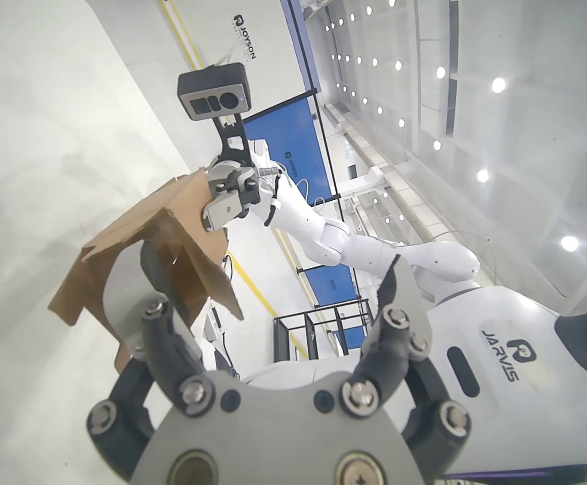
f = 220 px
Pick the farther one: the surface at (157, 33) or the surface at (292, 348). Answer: surface at (292, 348)
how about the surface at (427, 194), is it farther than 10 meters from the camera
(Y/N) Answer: N
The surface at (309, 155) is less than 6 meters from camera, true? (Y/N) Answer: Y
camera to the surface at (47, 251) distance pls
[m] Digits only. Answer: 0.23
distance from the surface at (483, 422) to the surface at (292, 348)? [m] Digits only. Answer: 2.69
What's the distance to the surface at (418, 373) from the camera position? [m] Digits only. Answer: 0.07
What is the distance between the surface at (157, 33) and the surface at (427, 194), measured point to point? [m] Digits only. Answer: 5.77
